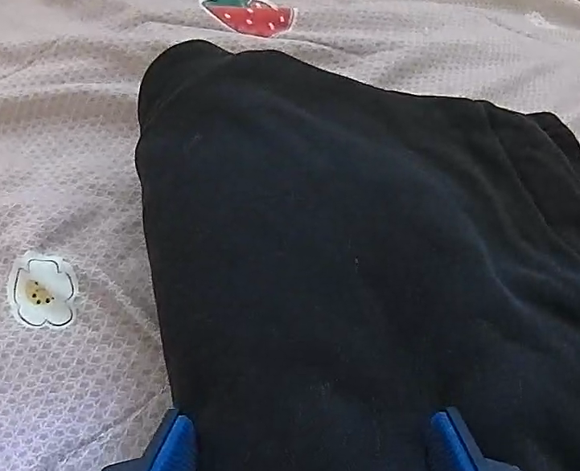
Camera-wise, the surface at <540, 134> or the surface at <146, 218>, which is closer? surface at <146, 218>
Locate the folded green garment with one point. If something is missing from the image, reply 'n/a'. n/a
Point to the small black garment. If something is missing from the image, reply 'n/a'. <388, 304>
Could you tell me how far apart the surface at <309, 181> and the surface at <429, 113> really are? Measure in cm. 7.2
